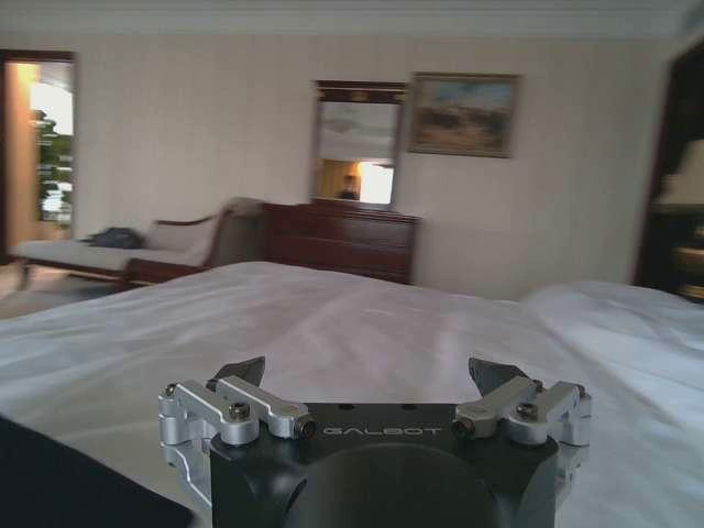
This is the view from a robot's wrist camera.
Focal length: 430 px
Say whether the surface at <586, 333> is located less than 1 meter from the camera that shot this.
Yes.
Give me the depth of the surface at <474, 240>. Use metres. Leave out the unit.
3.34
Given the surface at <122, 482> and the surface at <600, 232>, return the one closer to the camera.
surface at <122, 482>
